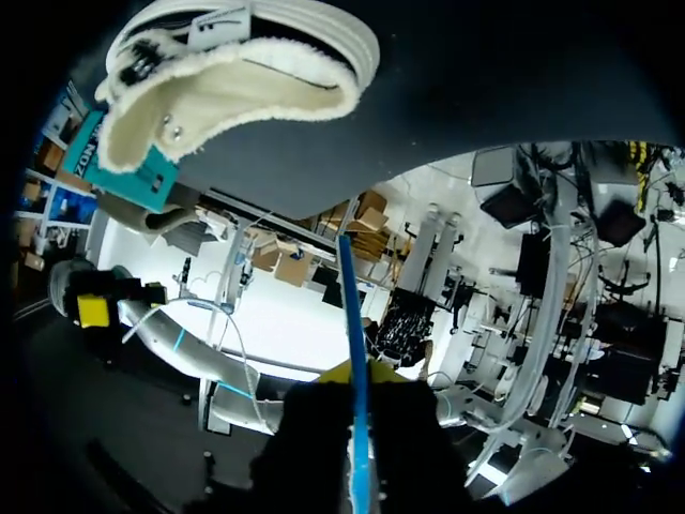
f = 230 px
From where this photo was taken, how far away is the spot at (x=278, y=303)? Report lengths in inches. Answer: 123.3 in
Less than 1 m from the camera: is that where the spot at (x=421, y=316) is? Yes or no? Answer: No
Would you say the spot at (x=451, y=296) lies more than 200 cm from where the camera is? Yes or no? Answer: Yes
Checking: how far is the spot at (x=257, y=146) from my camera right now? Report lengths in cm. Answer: 27.1 cm
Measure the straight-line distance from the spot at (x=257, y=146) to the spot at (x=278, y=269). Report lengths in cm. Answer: 160.0 cm
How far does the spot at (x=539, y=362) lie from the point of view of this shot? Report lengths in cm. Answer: 48.5 cm
